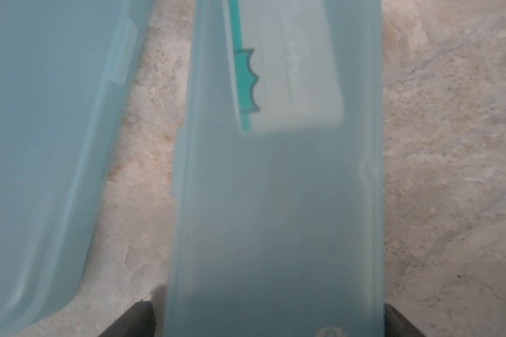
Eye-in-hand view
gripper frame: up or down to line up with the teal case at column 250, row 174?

up

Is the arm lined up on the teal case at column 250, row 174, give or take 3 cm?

no

